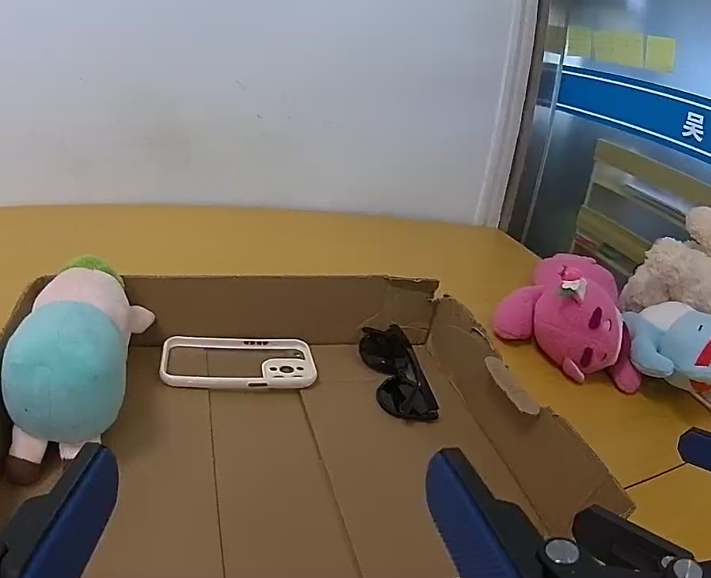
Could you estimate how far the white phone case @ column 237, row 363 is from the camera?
17.9 inches or so.
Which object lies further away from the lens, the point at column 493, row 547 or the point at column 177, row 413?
Farther: the point at column 177, row 413
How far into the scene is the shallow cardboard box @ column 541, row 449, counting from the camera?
Close to 14.3 inches.
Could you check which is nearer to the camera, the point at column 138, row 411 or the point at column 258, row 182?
The point at column 138, row 411 sits closer.
